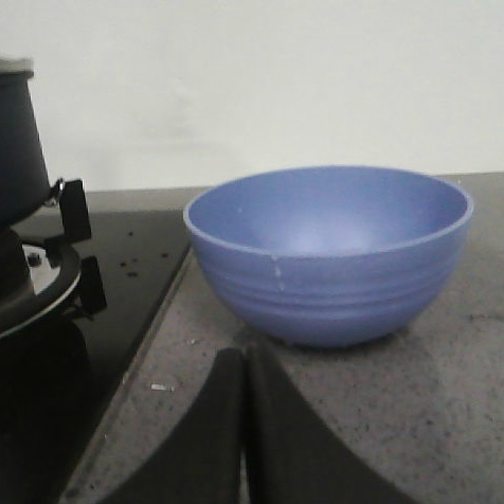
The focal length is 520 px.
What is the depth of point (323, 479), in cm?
6.6
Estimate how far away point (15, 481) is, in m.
0.200
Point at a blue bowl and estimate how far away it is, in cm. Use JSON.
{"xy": [326, 256], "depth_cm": 21.6}
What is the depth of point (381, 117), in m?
0.554
